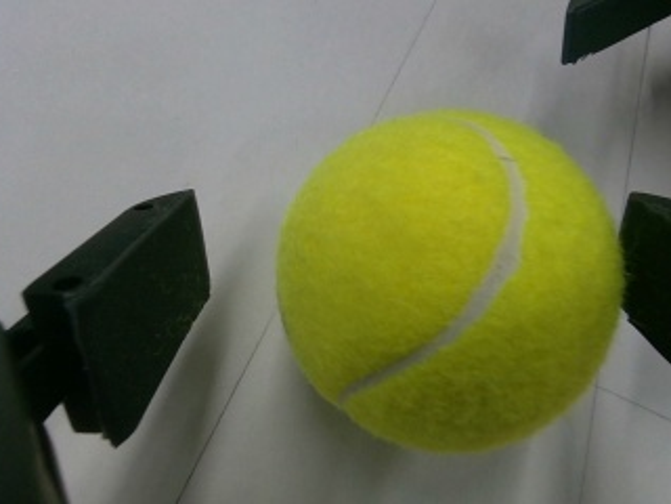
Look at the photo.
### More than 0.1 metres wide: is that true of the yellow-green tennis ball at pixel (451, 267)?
No.

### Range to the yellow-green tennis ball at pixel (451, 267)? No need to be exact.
Around 0.06 metres.

